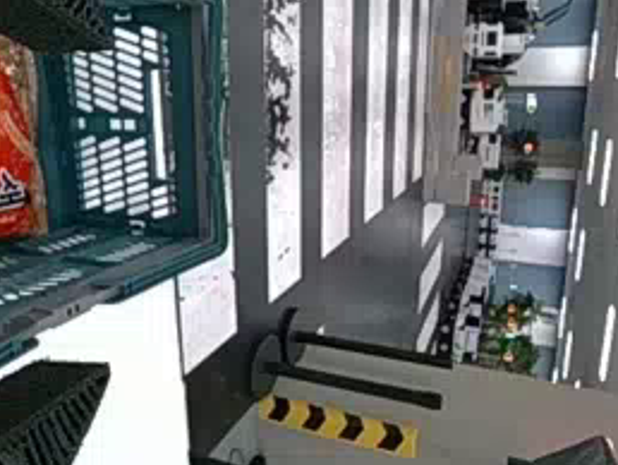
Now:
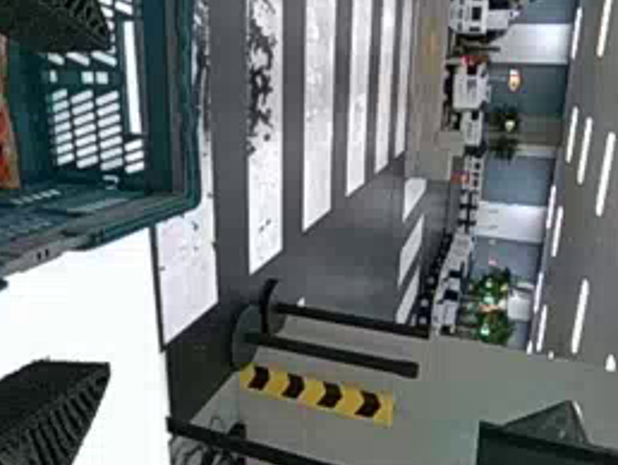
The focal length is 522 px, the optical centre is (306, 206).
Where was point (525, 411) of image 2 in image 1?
[553, 445]
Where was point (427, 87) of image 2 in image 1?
[444, 112]
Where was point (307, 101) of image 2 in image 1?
[325, 130]
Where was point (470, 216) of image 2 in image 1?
[490, 240]
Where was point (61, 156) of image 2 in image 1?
[88, 201]
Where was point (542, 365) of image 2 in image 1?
[569, 396]
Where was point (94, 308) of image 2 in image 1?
[119, 350]
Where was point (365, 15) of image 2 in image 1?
[380, 43]
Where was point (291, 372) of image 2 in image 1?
[311, 403]
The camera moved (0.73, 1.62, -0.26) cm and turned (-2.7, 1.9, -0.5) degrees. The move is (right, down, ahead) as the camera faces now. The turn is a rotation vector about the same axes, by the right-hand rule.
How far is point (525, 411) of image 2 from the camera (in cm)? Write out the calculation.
Same point in image 1: (553, 445)
Lens distortion: small
With the camera's turn undone = (553, 445) rotated by (2.7, -1.9, 0.5) degrees = (526, 415)
Parallax in y = 415 − 411 = 4 px, too small to triangulate
Estimated depth ≈ 239.7 cm
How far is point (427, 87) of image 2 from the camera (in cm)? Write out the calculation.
Same point in image 1: (444, 112)
Lens distortion: small
With the camera's turn undone = (444, 112) rotated by (2.7, -1.9, 0.5) degrees = (428, 88)
Parallax in x = 428 − 427 = 1 px, too small to triangulate
Estimated depth ≈ 693.4 cm
